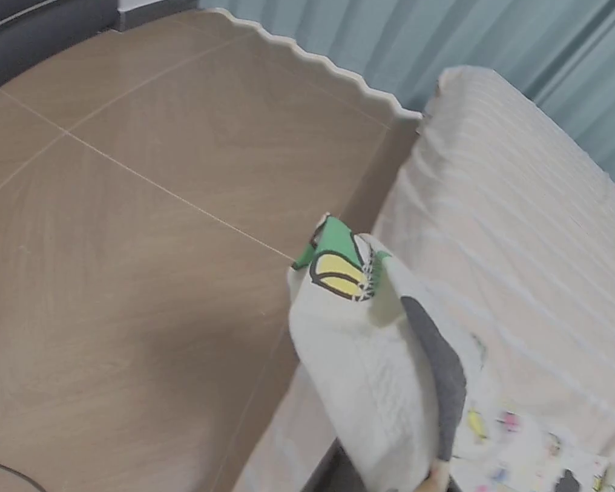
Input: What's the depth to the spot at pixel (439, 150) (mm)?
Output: 533 mm or so.
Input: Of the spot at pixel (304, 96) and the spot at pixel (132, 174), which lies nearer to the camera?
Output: The spot at pixel (132, 174) is the nearer one.
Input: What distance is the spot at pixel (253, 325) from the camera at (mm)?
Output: Maybe 661 mm.
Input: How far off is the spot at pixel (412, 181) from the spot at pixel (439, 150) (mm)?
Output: approx 93 mm
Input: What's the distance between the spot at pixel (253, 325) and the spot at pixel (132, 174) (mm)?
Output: It comes to 497 mm.
